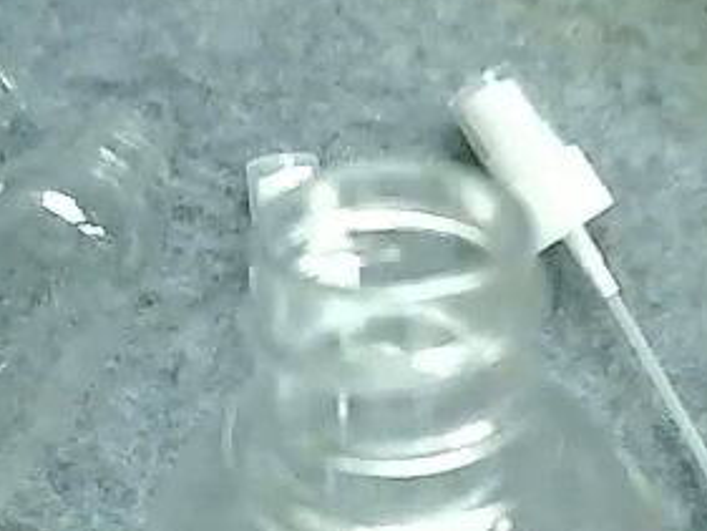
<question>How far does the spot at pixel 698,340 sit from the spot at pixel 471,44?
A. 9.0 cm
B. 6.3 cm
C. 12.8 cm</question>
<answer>A</answer>
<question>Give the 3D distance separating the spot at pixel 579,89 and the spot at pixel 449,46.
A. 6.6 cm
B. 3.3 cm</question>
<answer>B</answer>
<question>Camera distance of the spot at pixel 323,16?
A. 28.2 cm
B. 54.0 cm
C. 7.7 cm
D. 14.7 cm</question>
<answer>A</answer>
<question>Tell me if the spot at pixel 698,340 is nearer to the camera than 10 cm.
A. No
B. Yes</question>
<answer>A</answer>
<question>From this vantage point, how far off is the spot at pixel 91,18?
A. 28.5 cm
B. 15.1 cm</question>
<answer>A</answer>
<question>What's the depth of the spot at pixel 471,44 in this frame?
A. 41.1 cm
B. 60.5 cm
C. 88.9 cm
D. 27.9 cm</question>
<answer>D</answer>
